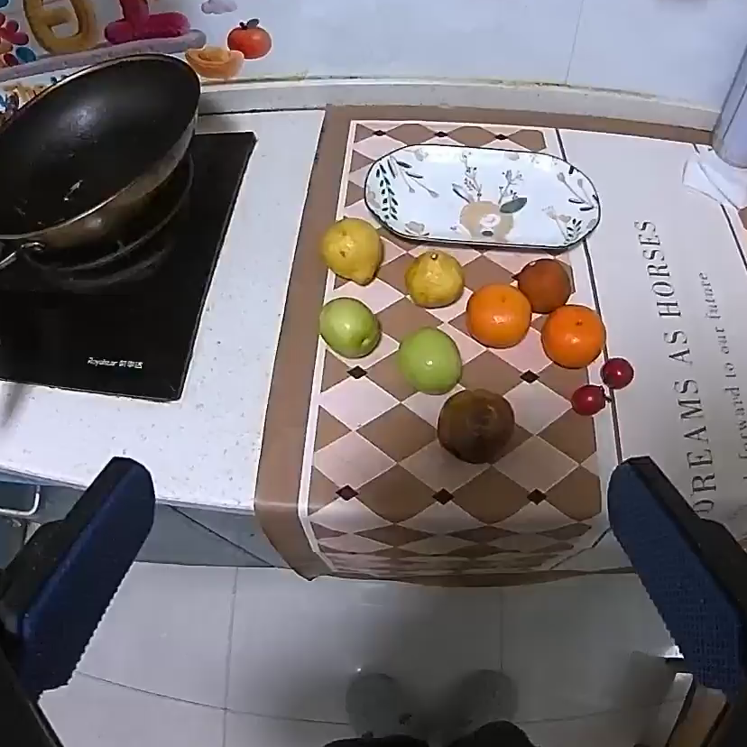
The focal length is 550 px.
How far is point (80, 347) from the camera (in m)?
0.545
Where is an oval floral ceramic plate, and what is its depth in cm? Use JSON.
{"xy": [482, 197], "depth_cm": 64.6}
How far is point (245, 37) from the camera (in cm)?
68.5
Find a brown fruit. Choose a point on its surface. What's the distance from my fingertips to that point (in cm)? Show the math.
Where the fingertips would meet: pixel (376, 441), depth ~ 13.1 cm
Brown fruit: pixel (475, 427), depth ~ 44.0 cm
Ahead = object depth - fingertip depth = 44.0 - 13.1 = 30.9 cm
Right of the fingertips ~ 8.1 cm
Down from the fingertips ~ 7.1 cm
Total distance = sqrt(ahead**2 + right**2 + down**2) = sqrt(30.9**2 + 8.1**2 + 7.1**2) = 32.7 cm
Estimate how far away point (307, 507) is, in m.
0.452
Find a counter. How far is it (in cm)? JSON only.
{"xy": [232, 463], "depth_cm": 47.7}
